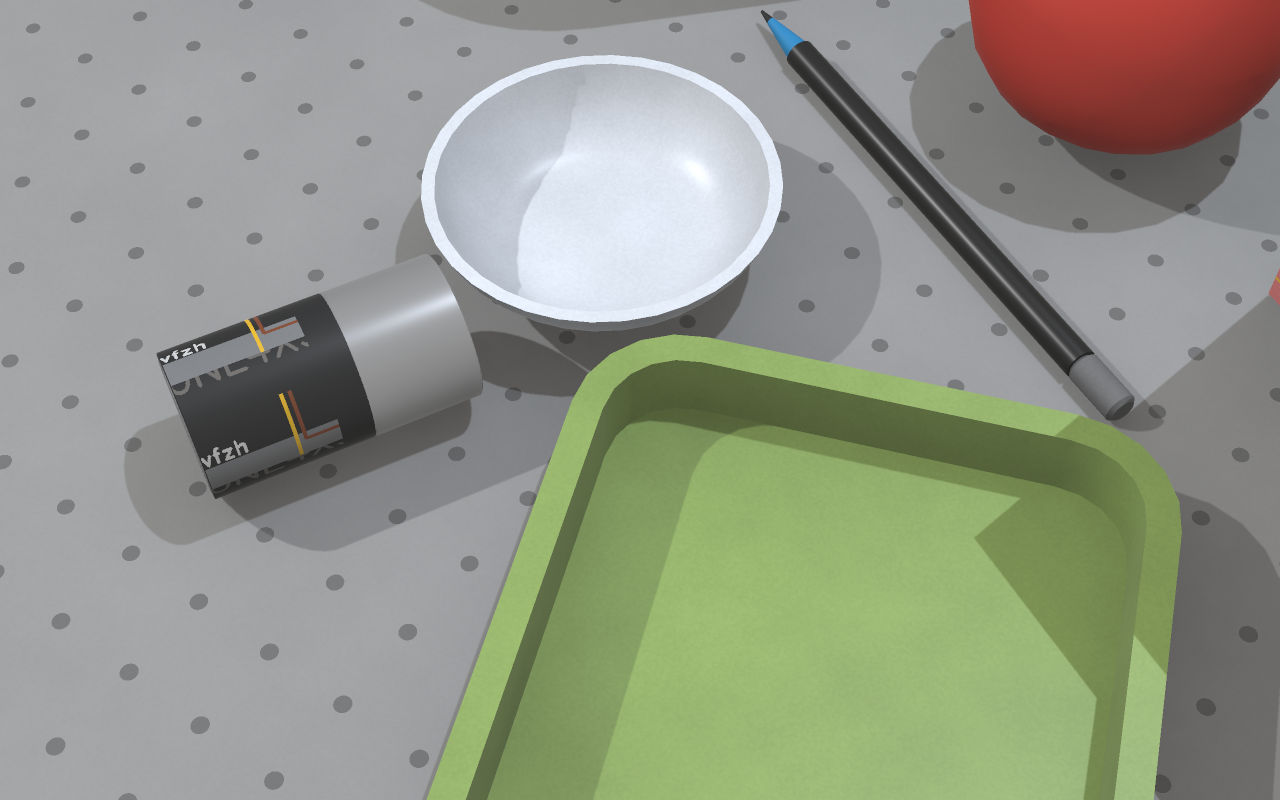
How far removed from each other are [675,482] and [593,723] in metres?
0.058

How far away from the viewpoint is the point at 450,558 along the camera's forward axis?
0.362 m

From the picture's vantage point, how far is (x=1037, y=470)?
36.5cm

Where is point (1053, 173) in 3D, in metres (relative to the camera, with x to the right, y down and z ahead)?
(0.102, -0.056, 0.424)

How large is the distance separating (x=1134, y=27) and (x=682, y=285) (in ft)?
0.375

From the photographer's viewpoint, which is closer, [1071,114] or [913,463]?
[913,463]

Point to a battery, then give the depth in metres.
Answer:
[322,374], 0.353 metres

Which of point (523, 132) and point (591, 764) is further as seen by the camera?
point (523, 132)

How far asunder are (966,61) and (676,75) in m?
0.083

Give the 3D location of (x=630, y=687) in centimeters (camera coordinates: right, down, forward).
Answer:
(-0.2, 5.7, 34.1)

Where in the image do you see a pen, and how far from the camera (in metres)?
[957,227], 0.405 metres

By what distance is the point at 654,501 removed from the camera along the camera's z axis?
14.41 inches

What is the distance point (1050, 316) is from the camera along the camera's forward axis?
0.388 metres

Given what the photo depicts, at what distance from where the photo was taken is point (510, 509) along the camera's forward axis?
36.9cm

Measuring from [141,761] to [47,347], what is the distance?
0.357 ft

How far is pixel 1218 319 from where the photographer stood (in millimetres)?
397

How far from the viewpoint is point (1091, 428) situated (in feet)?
1.164

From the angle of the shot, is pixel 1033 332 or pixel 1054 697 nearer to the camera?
pixel 1054 697

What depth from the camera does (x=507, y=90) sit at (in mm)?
414
